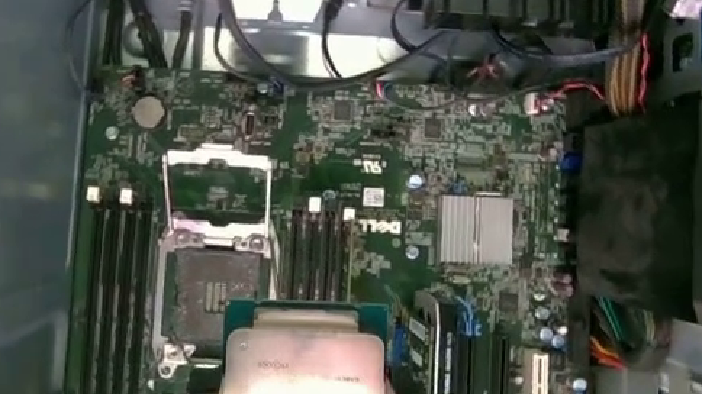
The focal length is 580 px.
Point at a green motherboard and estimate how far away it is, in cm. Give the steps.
Location: (414, 203)
Endpoints: (77, 249), (551, 274)
Span in pixels = sqrt((551 - 77)^2 + (274 - 249)^2) = 475 px
Actual span ≈ 29.7 cm
Distance from the camera = focal length * actual span / span in pixels = 580 * 29.7 / 475 = 36.3 cm
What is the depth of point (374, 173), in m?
0.365
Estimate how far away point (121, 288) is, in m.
0.357
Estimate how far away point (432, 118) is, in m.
0.367
